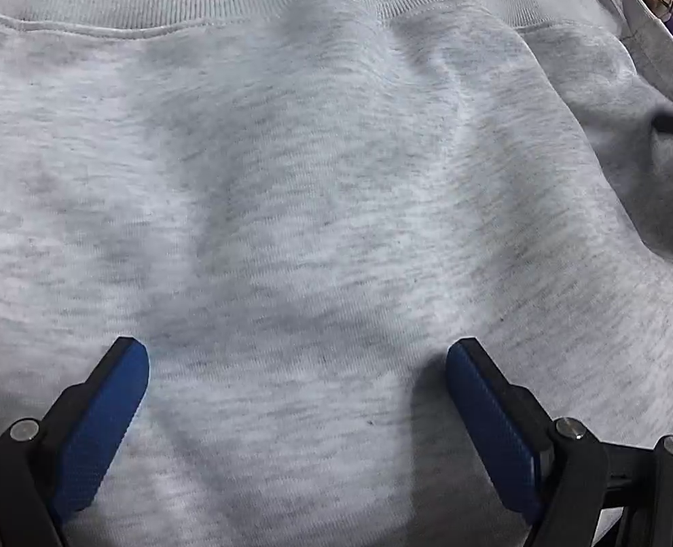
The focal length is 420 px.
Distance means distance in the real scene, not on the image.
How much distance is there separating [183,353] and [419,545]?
8.9cm

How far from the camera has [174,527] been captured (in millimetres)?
94

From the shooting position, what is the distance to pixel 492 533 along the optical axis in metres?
0.10

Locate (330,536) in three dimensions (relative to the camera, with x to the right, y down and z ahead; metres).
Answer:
(0.000, 0.073, 0.103)

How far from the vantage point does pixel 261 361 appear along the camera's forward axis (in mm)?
117

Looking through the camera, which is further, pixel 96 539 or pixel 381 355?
pixel 381 355

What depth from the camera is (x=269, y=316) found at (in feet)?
0.39

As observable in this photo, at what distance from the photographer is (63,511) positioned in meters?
0.06

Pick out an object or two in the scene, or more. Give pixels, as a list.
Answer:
- grey sweatshirt [267, 191]

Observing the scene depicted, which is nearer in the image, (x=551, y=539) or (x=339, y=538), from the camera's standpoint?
(x=551, y=539)

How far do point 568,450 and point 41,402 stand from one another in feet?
0.42

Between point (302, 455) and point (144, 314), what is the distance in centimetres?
6.1

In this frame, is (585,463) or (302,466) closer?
(585,463)

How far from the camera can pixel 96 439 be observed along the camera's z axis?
79 millimetres

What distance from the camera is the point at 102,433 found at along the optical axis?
0.08 meters

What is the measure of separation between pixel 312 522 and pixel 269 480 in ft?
0.06

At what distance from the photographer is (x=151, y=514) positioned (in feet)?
0.30

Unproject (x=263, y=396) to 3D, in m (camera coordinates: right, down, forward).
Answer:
(-0.019, 0.034, 0.114)
